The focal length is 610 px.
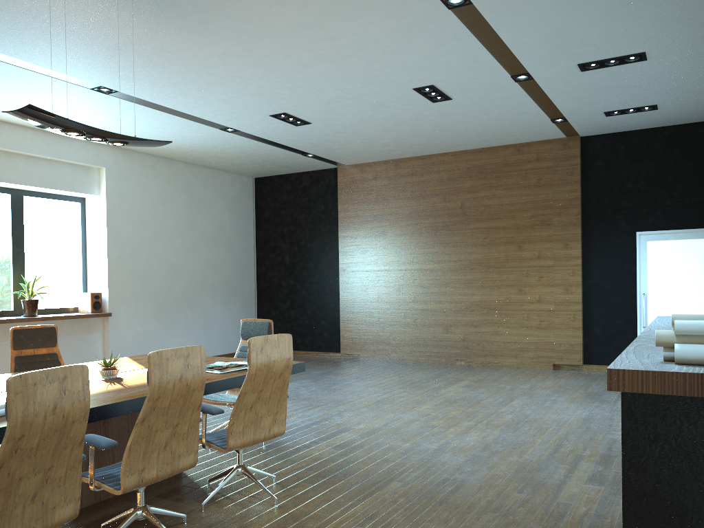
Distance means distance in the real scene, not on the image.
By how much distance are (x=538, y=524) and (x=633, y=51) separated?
15.8 feet

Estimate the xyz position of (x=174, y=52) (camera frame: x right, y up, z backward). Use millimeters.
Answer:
(-1713, 2318, -5892)

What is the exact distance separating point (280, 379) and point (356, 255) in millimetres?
7580

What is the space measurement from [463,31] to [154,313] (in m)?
7.18

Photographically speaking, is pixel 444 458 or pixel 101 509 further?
pixel 444 458

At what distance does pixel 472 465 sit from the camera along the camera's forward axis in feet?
15.7

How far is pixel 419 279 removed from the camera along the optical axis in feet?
35.9

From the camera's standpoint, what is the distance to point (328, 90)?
23.4ft

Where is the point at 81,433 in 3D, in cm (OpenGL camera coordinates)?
(-120, -63, -270)

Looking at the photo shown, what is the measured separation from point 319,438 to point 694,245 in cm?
655

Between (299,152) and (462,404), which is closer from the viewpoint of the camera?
(462,404)

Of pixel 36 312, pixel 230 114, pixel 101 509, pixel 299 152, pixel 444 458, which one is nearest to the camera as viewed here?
pixel 101 509

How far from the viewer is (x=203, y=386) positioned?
3437 mm

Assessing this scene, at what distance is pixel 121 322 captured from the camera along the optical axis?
9874 mm

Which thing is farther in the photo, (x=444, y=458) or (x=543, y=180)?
(x=543, y=180)

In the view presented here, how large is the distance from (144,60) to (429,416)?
4.70 meters

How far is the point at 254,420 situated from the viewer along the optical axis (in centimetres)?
404

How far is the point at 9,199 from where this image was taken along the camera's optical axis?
8.81m

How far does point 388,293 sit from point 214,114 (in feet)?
15.4

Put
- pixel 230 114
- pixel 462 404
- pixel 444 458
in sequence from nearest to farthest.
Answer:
pixel 444 458 < pixel 462 404 < pixel 230 114

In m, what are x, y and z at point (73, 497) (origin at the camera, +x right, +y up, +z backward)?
(-1.27, -0.93, -2.77)

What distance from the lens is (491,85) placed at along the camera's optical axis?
7.05 meters

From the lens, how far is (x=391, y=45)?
19.0ft
